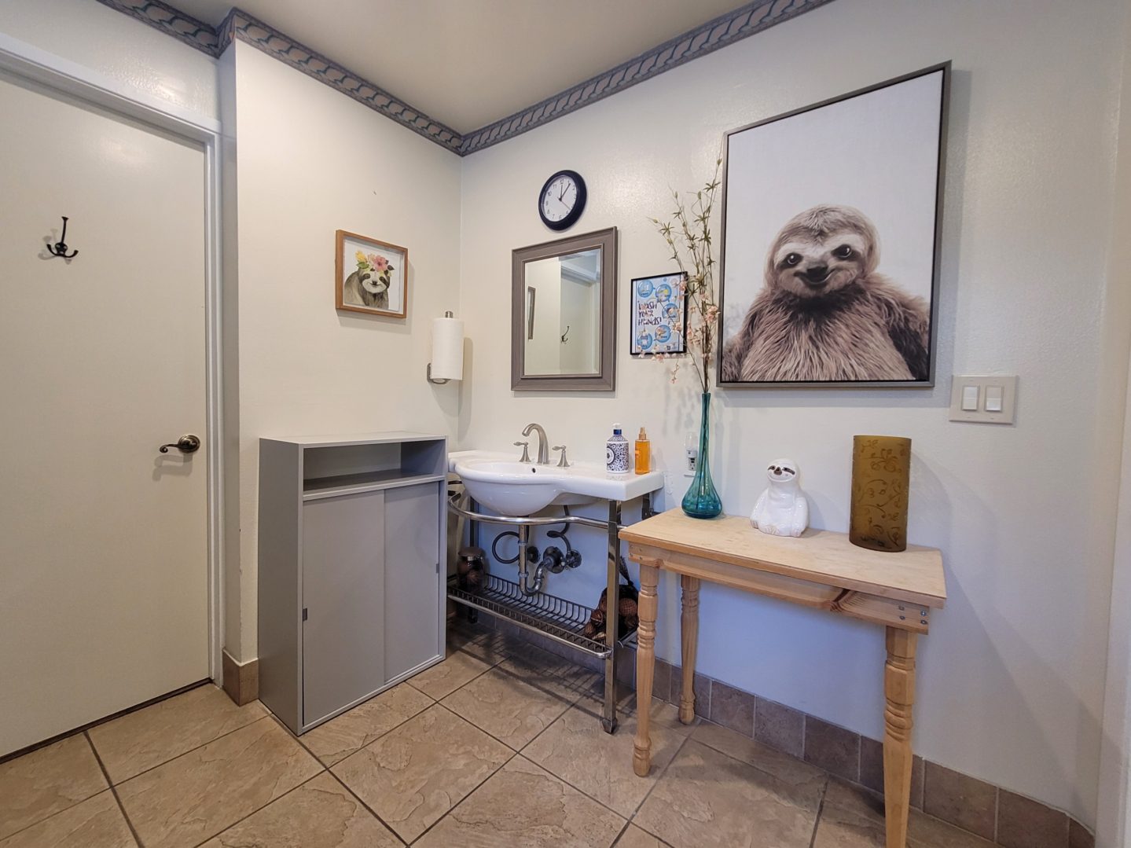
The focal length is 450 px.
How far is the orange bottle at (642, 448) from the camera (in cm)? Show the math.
Edges: (642, 426), (642, 474)
Physical size ≈ 17.8 cm
Apparent size = 474 − 426 = 48 px
Depth = focal length × physical size ÷ apparent size = 450 × 17.8 ÷ 48 = 166.9 cm
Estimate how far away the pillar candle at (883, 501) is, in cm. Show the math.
Edges: (882, 435), (877, 550)
Physical size ≈ 30.6 cm
Apparent size = √((882 − 877)² + (550 − 435)²) = 115 px
Depth = focal length × physical size ÷ apparent size = 450 × 30.6 ÷ 115 = 119.7 cm
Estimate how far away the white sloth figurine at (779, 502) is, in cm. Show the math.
Edges: (779, 458), (779, 536)
Physical size ≈ 22.7 cm
Apparent size = 536 − 458 = 78 px
Depth = focal length × physical size ÷ apparent size = 450 × 22.7 ÷ 78 = 131.0 cm
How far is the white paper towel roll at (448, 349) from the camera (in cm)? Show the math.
Edges: (448, 316), (445, 381)
Physical size ≈ 30.8 cm
Apparent size = √((448 − 445)² + (381 − 316)²) = 65 px
Depth = focal length × physical size ÷ apparent size = 450 × 30.8 ÷ 65 = 213.2 cm
